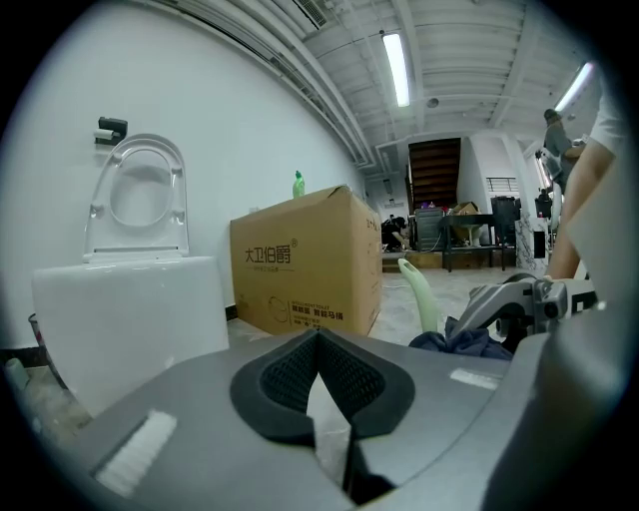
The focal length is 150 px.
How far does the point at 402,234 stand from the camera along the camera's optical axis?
3.16m

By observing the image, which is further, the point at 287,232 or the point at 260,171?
the point at 260,171

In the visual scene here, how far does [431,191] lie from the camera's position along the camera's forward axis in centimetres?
328.9

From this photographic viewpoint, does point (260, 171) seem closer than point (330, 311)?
No

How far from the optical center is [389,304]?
3.295 ft

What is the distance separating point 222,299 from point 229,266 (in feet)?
2.48

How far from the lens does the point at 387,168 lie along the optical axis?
3492 mm

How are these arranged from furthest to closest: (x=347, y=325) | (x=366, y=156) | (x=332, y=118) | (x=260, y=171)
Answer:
(x=366, y=156)
(x=332, y=118)
(x=260, y=171)
(x=347, y=325)

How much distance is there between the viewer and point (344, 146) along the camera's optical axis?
2747mm

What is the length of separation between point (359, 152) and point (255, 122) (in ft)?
8.08

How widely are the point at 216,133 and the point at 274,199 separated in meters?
0.67

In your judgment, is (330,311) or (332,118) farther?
(332,118)

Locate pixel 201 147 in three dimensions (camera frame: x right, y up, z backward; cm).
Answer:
(-72.8, 66.6, -67.5)

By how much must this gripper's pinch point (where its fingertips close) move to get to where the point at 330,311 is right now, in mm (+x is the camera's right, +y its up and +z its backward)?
(36, -157, -424)

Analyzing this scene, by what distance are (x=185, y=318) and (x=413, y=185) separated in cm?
457.5

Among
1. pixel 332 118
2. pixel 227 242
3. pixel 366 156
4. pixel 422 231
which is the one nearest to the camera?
pixel 227 242

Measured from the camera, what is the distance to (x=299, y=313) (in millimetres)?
607

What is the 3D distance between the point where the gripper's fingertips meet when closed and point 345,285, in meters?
0.40

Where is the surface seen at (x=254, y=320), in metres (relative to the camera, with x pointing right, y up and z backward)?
(-0.374, -0.383, -0.794)

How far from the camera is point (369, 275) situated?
60.8 centimetres

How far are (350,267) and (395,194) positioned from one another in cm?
477.9

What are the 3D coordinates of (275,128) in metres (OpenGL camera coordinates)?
(-0.424, 1.225, -1.182)

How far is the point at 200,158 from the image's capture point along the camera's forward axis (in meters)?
0.68

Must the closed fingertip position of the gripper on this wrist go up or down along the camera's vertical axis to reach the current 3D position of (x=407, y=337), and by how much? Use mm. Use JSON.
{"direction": "down", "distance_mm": 335}

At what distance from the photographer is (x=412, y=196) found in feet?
12.01

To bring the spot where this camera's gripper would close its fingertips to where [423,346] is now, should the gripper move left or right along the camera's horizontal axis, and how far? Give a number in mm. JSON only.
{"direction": "right", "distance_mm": 100}

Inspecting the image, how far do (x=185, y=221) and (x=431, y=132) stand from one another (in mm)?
3833
